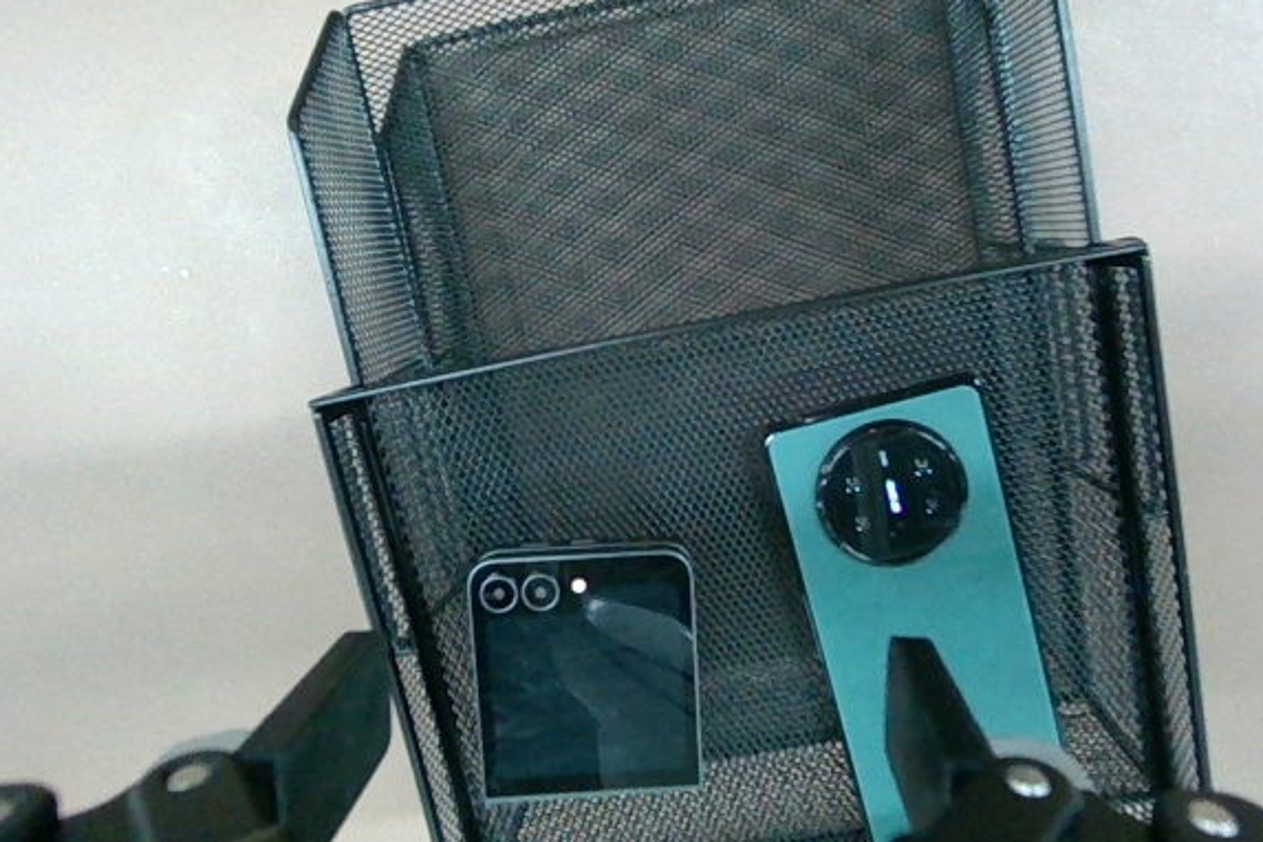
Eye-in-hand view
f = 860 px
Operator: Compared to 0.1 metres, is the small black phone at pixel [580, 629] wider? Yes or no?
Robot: no
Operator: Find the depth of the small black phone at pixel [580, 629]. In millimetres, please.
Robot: 272 millimetres
